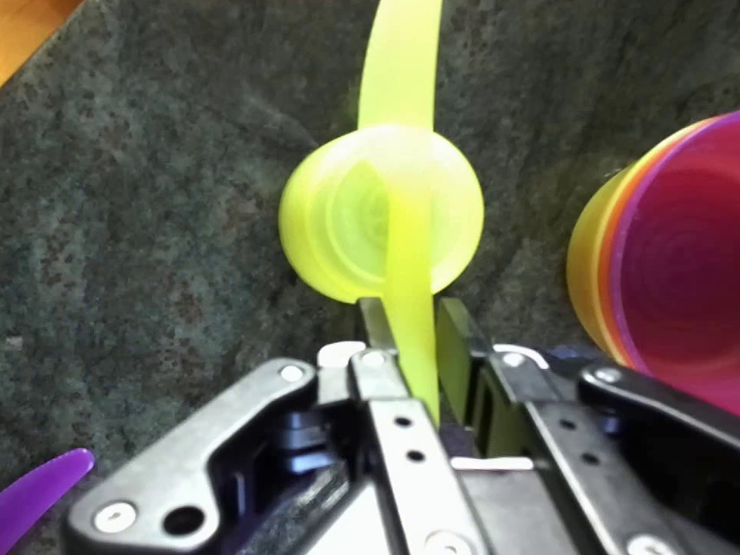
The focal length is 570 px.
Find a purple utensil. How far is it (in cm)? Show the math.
Location: (25, 501)
Edge pixels: (7, 487), (38, 519)
Span in the image = sqrt((38 - 7)^2 + (519 - 487)^2) = 45 px
Real span ≈ 2.1 cm
Depth = focal length * real span / span in the image = 570 * 2.1 / 45 = 26.6 cm
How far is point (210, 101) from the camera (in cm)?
25.2
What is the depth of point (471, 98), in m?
0.256
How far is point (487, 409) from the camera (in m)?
0.129
